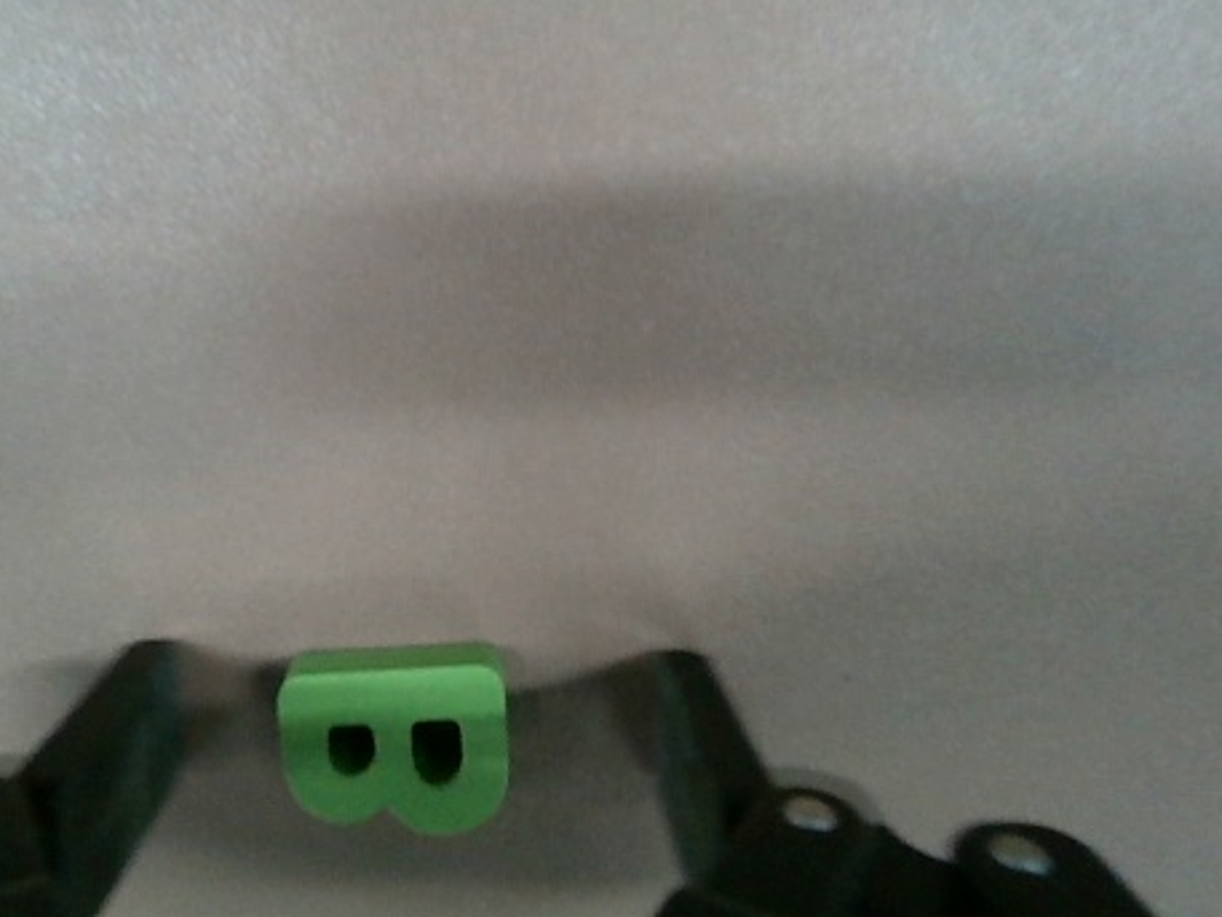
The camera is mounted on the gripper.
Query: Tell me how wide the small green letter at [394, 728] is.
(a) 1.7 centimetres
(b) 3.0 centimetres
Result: b
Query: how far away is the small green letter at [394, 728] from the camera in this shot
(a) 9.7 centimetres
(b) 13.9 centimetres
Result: b
